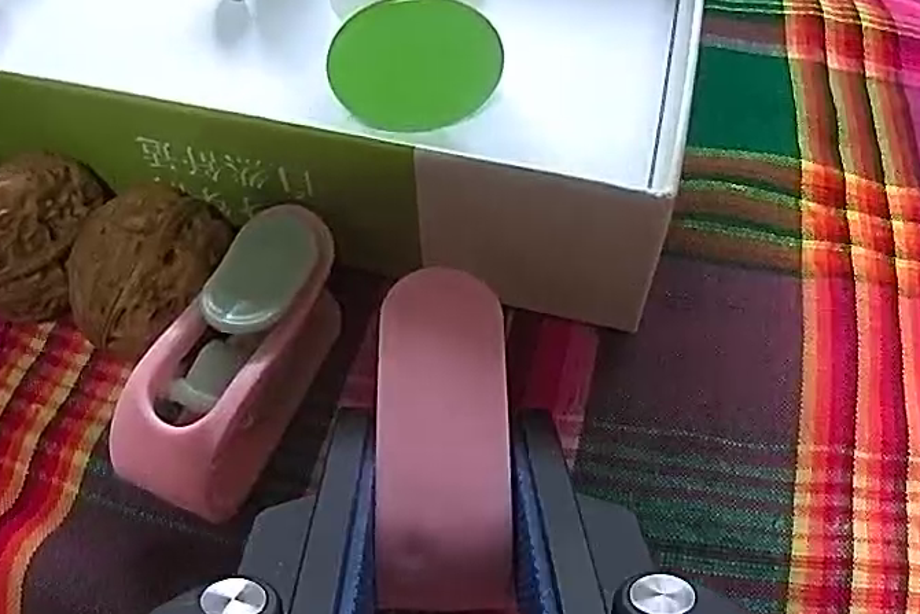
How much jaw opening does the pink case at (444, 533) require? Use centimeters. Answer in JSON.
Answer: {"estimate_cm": 1.7}
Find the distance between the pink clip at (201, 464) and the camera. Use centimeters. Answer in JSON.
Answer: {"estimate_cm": 11.0}
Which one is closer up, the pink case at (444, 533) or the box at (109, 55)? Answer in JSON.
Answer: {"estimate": "pink case"}
